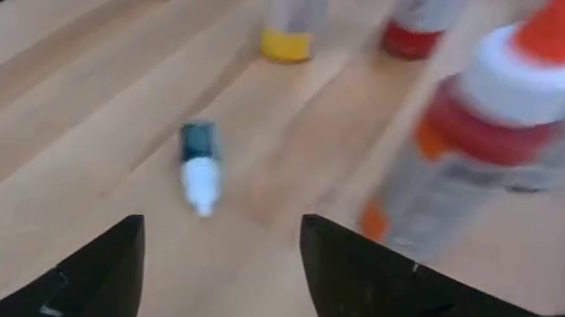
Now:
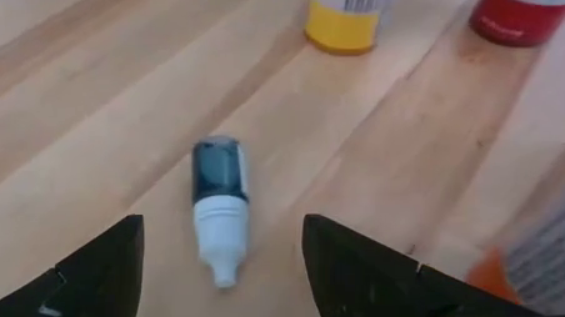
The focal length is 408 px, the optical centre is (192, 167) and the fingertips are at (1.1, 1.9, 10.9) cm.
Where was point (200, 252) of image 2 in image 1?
[186, 196]
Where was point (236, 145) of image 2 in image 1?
[212, 125]
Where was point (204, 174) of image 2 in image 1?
[190, 144]
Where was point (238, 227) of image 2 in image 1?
[214, 179]
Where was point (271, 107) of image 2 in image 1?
[235, 102]
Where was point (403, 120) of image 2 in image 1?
[328, 111]
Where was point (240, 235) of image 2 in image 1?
[215, 184]
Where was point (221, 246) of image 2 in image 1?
[202, 191]
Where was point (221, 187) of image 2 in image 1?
[202, 152]
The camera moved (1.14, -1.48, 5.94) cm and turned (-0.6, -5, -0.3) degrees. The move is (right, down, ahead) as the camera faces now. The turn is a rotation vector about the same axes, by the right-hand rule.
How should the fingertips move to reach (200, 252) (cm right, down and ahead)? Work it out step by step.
Match in image 1: (186, 196)
Lens distortion: small
Corrected for the turn = (186, 196) rotated by (0.6, 5, 0.3) degrees = (222, 192)
Disparity in y = 192 - 252 = -60 px
Pixels from centre = 192 - 167 = 25 px
Depth = (focal length * move down - pixels from centre * move ahead) / disparity = (408 * (-1.48) - 25 * 5.94) / (-60) = (-603.84 - 148.5) / (-60) = -752.34 / (-60) = 12.5 cm
Right of the camera = (x - centre x) * depth / focal length = (200 - 192) * 12.5 / 408 = 0.2 cm
Down from the camera = (y - centre y) * depth / focal length = (252 - 167) * 12.5 / 408 = 2.6 cm
Offset = (right, down, depth) - fingertips = (0.2, 2.6, 12.5) - (1.1, 1.9, 10.9) = (-0.9, 0.7, 1.6) cm
Is that point where the fingertips would close? maybe
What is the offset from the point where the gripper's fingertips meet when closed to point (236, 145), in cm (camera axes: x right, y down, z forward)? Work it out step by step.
Match in image 1: (212, 125)
Lens distortion: small
Corrected for the turn = (212, 125) rotated by (0.6, 5, 0.3) degrees = (248, 121)
Disparity in y = 121 - 145 = -24 px
Pixels from centre = 121 - 167 = -46 px
Depth = (focal length * move down - pixels from centre * move ahead) / disparity = (408 * (-1.48) - (-46) * 5.94) / (-24) = (-603.84 - (-273.24)) / (-24) = -330.6 / (-24) = 13.8 cm
Right of the camera = (x - centre x) * depth / focal length = (236 - 192) * 13.8 / 408 = 1.5 cm
Down from the camera = (y - centre y) * depth / focal length = (145 - 167) * 13.8 / 408 = -0.7 cm
Offset = (right, down, depth) - fingertips = (1.5, -0.7, 13.8) - (1.1, 1.9, 10.9) = (0.4, -2.6, 2.9) cm
Is that point where the fingertips would close? no
